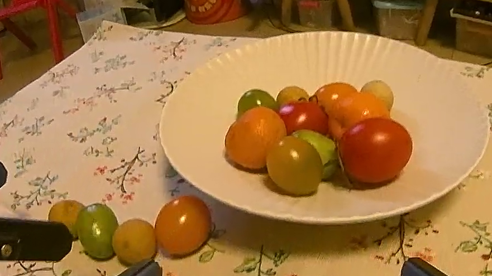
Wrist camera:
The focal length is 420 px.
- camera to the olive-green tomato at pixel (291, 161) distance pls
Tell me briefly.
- Somewhere near 21.1cm.
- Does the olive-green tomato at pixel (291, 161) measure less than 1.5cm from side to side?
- Nope.
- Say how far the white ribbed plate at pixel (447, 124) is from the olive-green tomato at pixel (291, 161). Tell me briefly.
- That's roughly 11.2cm.
